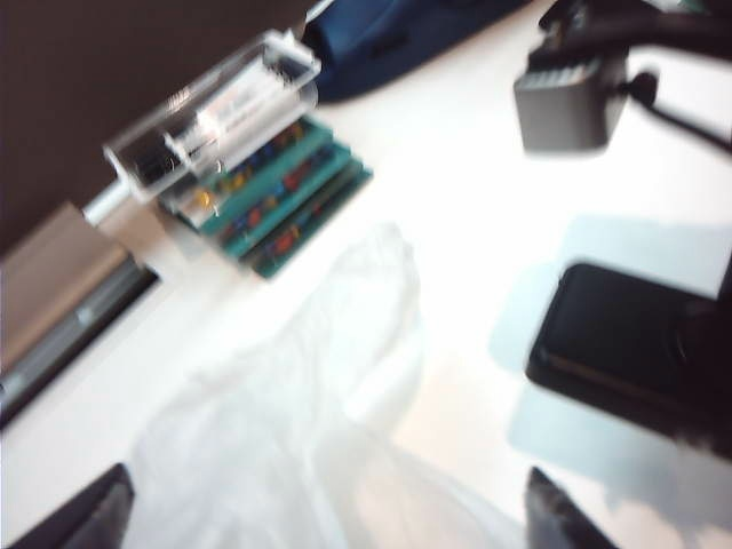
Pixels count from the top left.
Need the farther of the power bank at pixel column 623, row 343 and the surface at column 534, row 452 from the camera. That's the surface at column 534, row 452.
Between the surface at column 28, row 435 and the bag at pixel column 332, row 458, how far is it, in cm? Roughly 25.2 centimetres in a straight line.
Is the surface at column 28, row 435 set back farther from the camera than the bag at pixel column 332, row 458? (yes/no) Yes
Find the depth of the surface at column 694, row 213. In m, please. The depth is 0.318 metres.
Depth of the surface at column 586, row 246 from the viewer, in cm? Depth: 32.9 centimetres.
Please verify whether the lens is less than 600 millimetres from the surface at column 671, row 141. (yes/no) Yes
